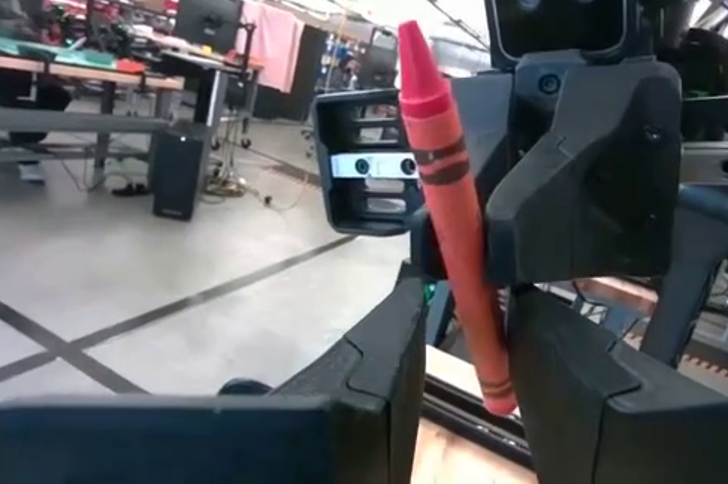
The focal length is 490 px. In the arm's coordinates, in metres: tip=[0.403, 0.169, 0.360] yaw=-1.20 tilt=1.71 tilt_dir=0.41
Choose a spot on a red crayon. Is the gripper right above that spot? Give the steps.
Red crayon: at (446, 187)
Spot straight below the gripper: (470, 303)
Error right in the image ≈ -0.013 m
Error up in the image ≈ -0.023 m (as if seen from straight overhead; perspective puts the point's pixel above the landing spot)
Image right, in the arm's axes = (cos(yaw), sin(yaw)) = (cos(-1.20), sin(-1.20)) = (0.362, -0.932)
Image up, in the arm's axes = (-sin(yaw), cos(yaw)) = (0.932, 0.362)
Move = error right × image right + error up × image up = -0.013 × (0.362, -0.932) + (-0.023) × (0.932, 0.362) = (-0.026, 0.004) m
Target = tip + move = (0.403, 0.169) + (-0.026, 0.004) = (0.377, 0.173) m
Distance to move = √((-0.026)² + 0.004²) = 0.026 m
Lined up (within 0.02 m)? 0.026 ≥ 0.02, so no
